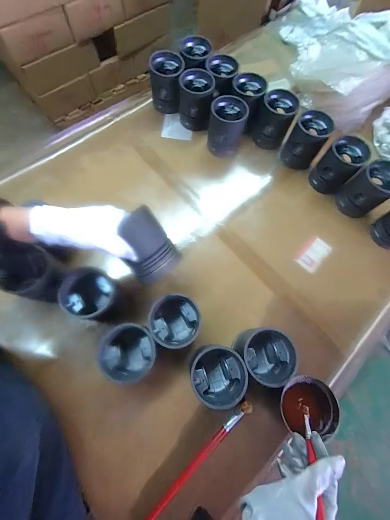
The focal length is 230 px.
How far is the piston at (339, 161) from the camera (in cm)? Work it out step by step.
Endpoints: (362, 140), (313, 189)
Real size ≈ 17.9 cm
Size in the image = √((362 - 313)² + (189 - 140)²) = 69 px
Depth = focal length × real size / size in the image = 230 × 17.9 / 69 = 59.7 cm
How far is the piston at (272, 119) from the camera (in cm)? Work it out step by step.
Endpoints: (287, 90), (260, 147)
Real size ≈ 17.4 cm
Size in the image = √((287 - 260)² + (147 - 90)²) = 63 px
Depth = focal length × real size / size in the image = 230 × 17.4 / 63 = 63.5 cm
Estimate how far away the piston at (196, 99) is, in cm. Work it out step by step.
Endpoints: (197, 68), (196, 131)
Real size ≈ 17.6 cm
Size in the image = √((197 - 196)² + (131 - 68)²) = 63 px
Depth = focal length × real size / size in the image = 230 × 17.6 / 63 = 64.3 cm
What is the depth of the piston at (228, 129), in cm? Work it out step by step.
Endpoints: (231, 95), (222, 157)
Real size ≈ 16.6 cm
Size in the image = √((231 - 222)² + (157 - 95)²) = 63 px
Depth = focal length × real size / size in the image = 230 × 16.6 / 63 = 60.6 cm
